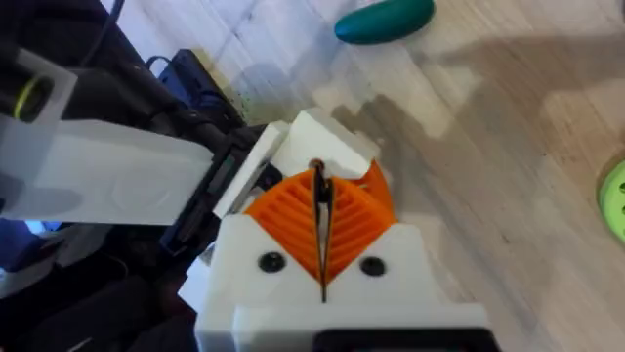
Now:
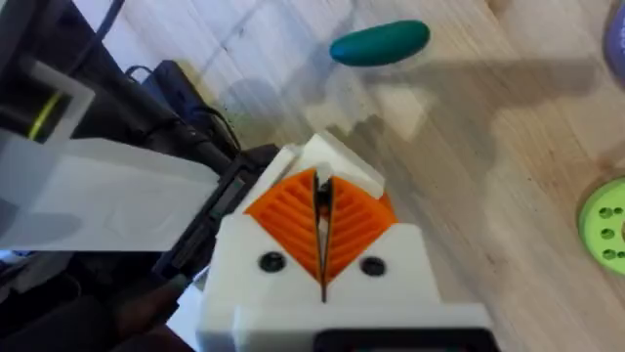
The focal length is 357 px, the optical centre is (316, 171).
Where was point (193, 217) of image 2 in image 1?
[193, 193]
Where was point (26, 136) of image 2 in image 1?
[13, 116]
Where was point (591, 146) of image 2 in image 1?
[612, 117]
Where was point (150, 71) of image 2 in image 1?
[169, 61]
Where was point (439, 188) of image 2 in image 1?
[450, 166]
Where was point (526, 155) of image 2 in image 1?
[541, 130]
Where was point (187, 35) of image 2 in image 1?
[200, 24]
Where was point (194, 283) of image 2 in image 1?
[201, 256]
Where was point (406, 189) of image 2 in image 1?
[416, 168]
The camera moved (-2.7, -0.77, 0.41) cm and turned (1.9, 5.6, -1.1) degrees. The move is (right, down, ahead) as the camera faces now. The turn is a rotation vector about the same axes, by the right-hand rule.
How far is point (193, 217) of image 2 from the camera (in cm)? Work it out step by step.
In image 1: (193, 193)
Lens distortion: small
Without the rotation = (193, 193) rotated by (-1.9, -5.6, 1.1) degrees = (152, 203)
Disparity in x = 152 − 193 = -41 px
Pixels from centre = 152 − 316 = -164 px
Depth = (focal length × move right − pixels from centre × move ahead) / disparity = (357 × (-2.7) − (-164) × 0.41) / (-41) = (-963.9 − (-67.24)) / (-41) = -896.66 / (-41) = 21.9 cm
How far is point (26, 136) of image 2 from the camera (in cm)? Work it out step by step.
In image 1: (13, 116)
Lens distortion: small
Without the rotation = (13, 116) rotated by (-1.9, -5.6, 1.1) degrees = (-50, 117)
Disparity in x = -50 − 26 = -76 px
Pixels from centre = -50 − 316 = -366 px
Depth = (focal length × move right − pixels from centre × move ahead) / disparity = (357 × (-2.7) − (-366) × 0.41) / (-76) = (-963.9 − (-150.06)) / (-76) = -813.84 / (-76) = 10.7 cm
